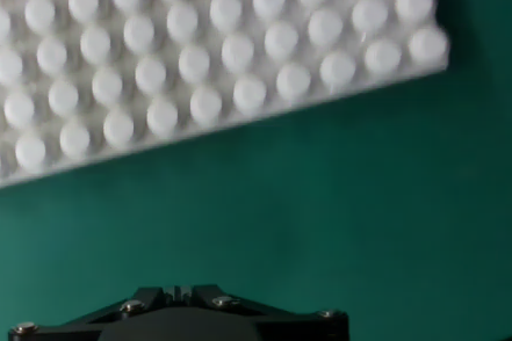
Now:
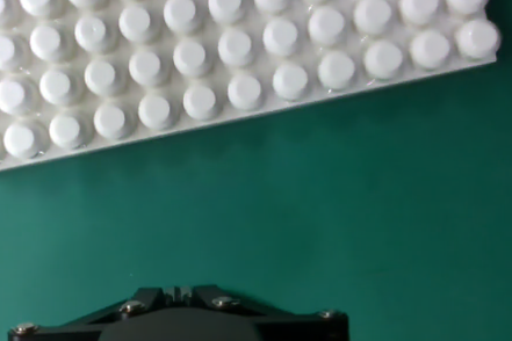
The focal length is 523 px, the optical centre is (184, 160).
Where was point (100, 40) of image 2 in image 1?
[62, 62]
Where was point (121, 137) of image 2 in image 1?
[88, 156]
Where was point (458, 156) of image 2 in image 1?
[416, 159]
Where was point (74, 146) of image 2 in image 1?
[43, 166]
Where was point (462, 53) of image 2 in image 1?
[413, 61]
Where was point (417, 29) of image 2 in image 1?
[369, 40]
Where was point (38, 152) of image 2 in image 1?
[6, 174]
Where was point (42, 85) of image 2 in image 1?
[6, 109]
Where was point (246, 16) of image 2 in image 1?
[205, 35]
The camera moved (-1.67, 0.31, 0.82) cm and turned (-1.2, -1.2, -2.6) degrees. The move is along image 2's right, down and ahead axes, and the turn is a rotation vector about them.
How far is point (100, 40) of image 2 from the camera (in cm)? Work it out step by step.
Match in image 1: (62, 62)
Lens distortion: small
With the camera's turn undone = (62, 62) rotated by (1.2, 1.2, 2.6) degrees = (78, 46)
Parallax in x = 78 - 100 = -22 px
Pixels from centre = 78 - 184 = -106 px
Depth = (focal length × move right - pixels from centre × move ahead) / parallax = (523 × (-1.67) - (-106) × 0.82) / (-22) = (-873.41 - (-86.92)) / (-22) = -786.49 / (-22) = 35.7 cm
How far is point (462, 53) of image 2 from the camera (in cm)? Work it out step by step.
Match in image 1: (413, 61)
Lens distortion: small
With the camera's turn undone = (413, 61) rotated by (1.2, 1.2, 2.6) degrees = (432, 60)
Parallax in x = 432 - 462 = -30 px
Pixels from centre = 432 - 184 = 248 px
Depth = (focal length × move right - pixels from centre × move ahead) / parallax = (523 × (-1.67) - 248 × 0.82) / (-30) = (-873.41 - 203.36) / (-30) = -1076.77 / (-30) = 35.9 cm
